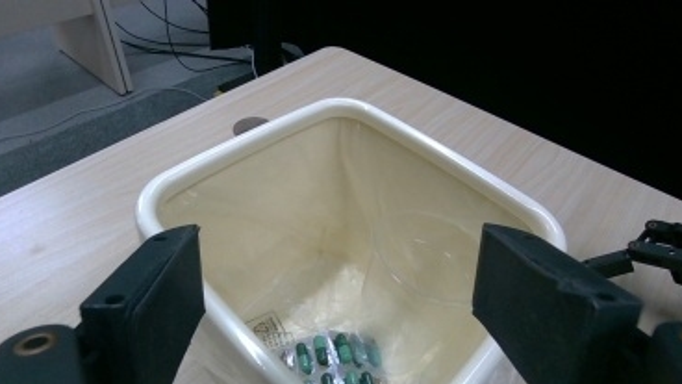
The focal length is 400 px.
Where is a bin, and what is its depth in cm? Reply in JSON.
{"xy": [288, 193], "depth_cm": 26.8}
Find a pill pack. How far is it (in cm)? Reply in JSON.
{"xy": [332, 357], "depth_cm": 26.9}
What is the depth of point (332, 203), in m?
0.298
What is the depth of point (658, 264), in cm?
31.9
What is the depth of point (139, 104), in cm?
163.4
